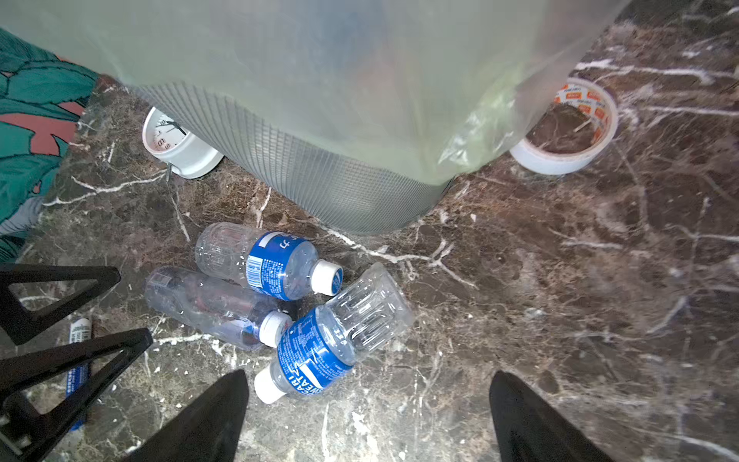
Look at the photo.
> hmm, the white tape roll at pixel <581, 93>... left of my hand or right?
right
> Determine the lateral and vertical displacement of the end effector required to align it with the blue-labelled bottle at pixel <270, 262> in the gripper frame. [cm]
left by 9.0 and down by 4.5
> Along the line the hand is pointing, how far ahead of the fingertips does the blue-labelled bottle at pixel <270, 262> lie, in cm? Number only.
15.5
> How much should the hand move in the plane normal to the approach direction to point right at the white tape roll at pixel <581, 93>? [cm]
right by 22.4 and up by 9.2
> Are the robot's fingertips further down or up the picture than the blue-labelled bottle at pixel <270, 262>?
down
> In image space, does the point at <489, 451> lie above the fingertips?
no
